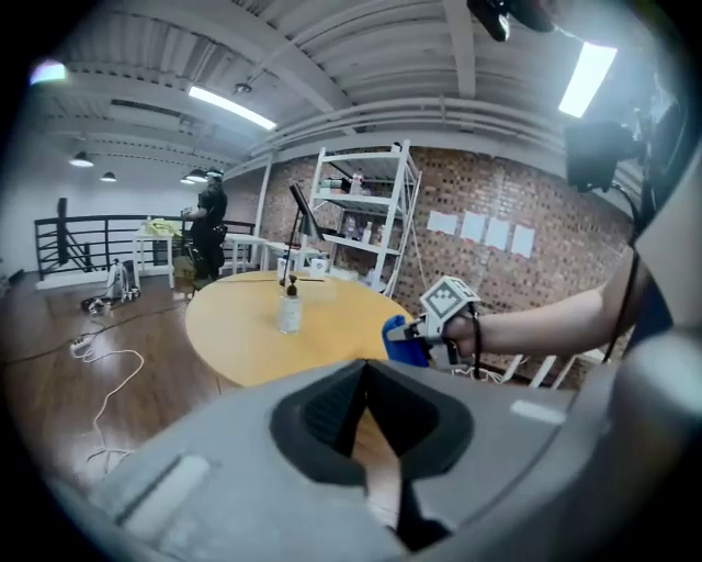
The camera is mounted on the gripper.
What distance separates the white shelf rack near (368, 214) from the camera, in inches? ~78.5 in
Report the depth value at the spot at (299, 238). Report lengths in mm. ~2581 mm
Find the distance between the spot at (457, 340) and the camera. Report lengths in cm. ~25.2 cm
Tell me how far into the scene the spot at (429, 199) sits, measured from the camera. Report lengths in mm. ~1626 mm
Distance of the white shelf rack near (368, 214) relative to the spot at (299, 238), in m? ~1.238 m
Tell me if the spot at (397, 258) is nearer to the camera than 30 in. no
